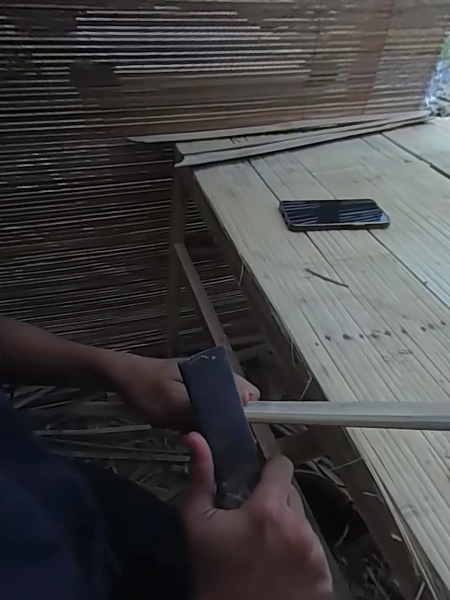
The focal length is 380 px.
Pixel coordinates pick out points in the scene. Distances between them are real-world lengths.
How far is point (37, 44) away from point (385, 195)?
2.218 feet

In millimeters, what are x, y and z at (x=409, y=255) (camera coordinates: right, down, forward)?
(275, -67, 571)

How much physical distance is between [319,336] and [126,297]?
30.87 inches

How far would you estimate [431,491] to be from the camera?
31.1 cm

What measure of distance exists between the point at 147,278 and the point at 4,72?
55.2 centimetres

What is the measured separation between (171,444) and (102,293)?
505 mm

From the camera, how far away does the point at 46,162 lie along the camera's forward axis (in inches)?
31.32

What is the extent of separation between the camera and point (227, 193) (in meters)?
0.665

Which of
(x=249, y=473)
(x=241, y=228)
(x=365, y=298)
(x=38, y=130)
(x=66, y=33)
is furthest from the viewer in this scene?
(x=38, y=130)

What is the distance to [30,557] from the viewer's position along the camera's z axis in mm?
353

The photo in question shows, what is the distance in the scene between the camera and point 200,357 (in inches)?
10.24

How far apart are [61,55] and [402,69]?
29.81 inches

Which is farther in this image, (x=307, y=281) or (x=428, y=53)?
(x=428, y=53)

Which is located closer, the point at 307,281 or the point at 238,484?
the point at 238,484

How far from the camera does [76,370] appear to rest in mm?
357

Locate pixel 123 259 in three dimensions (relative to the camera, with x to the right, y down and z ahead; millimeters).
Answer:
(-271, -107, 1021)

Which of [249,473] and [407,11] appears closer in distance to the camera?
[249,473]

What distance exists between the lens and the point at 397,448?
33.2cm

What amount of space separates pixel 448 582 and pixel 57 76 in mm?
897

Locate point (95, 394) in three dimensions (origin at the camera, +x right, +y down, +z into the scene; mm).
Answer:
(-400, 290, 1181)

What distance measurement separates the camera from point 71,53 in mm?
699

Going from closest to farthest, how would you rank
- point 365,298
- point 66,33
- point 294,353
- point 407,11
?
1. point 294,353
2. point 365,298
3. point 66,33
4. point 407,11

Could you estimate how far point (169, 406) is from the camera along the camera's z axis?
0.969 feet
